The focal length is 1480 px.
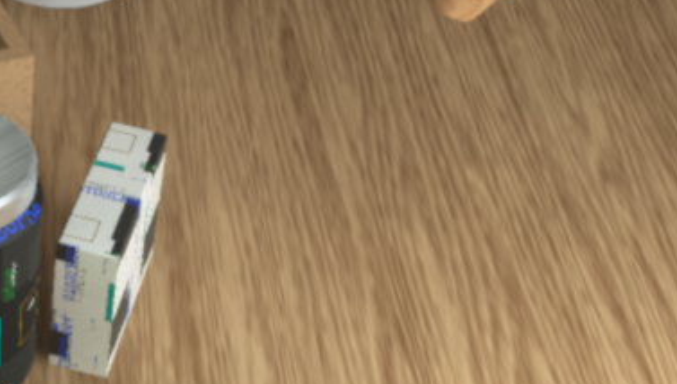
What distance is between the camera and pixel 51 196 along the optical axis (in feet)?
2.400

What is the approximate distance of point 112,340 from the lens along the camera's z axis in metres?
0.640

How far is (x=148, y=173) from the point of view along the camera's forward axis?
64.3cm

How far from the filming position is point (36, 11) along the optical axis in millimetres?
844

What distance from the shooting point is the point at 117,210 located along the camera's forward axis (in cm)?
62.1
